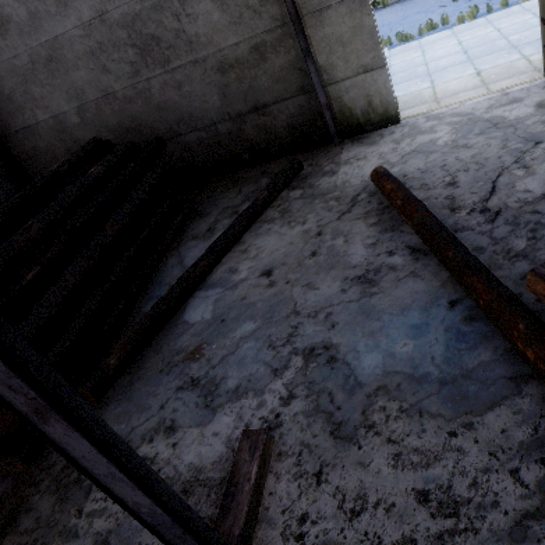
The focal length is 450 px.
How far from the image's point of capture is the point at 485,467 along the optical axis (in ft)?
10.8

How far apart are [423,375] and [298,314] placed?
1.80 metres

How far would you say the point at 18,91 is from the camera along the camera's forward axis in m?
10.1

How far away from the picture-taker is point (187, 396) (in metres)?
5.18

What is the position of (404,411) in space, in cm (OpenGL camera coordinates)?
(117, -121, -390)

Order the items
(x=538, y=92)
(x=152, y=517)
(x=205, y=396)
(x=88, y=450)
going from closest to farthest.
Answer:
(x=88, y=450)
(x=152, y=517)
(x=205, y=396)
(x=538, y=92)

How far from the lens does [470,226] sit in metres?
5.43

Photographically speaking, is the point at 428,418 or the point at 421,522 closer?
the point at 421,522

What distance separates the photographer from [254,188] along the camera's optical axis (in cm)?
909

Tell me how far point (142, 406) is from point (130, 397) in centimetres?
30

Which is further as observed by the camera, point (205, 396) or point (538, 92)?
point (538, 92)

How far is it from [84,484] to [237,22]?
7.76 metres

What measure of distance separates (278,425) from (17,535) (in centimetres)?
275

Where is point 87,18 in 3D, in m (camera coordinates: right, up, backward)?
(-3.61, 5.01, -8.77)

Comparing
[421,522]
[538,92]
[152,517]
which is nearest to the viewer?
[152,517]

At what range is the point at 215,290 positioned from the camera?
6.67 metres

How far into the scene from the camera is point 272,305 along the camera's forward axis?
583 cm

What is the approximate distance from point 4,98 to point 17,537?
30.5ft

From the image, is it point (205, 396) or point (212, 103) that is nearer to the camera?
point (205, 396)

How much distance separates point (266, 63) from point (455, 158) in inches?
164

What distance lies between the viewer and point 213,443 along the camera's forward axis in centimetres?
451

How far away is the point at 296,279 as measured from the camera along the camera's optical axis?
19.9ft

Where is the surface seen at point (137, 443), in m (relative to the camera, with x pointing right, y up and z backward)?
(-1.40, -1.79, -4.94)
